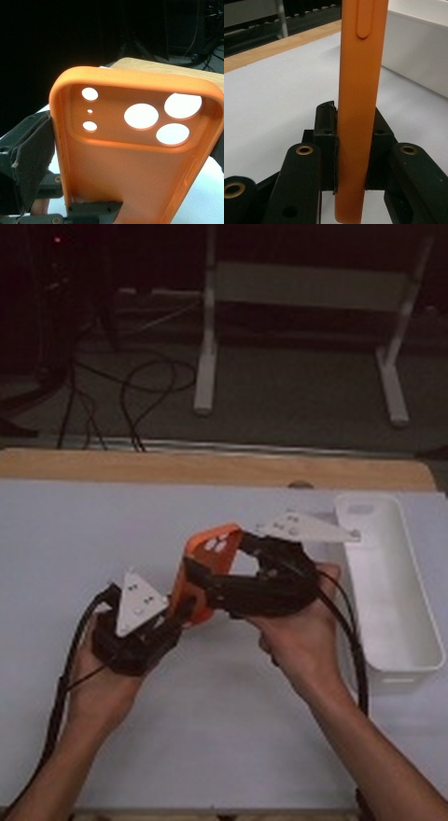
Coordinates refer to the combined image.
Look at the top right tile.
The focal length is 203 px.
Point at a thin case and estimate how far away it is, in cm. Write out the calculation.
Position in the image: (358, 93)
Opposite edges: (338, 111), (375, 112)
Apparent span = √((375 - 338)² + (112 - 111)²) = 37 px
Real span ≈ 1.3 cm
Depth = focal length × real span / apparent span = 203 × 1.3 / 37 = 7.1 cm
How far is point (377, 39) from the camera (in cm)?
6.1
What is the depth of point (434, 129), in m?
0.249
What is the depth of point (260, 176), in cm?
20.9
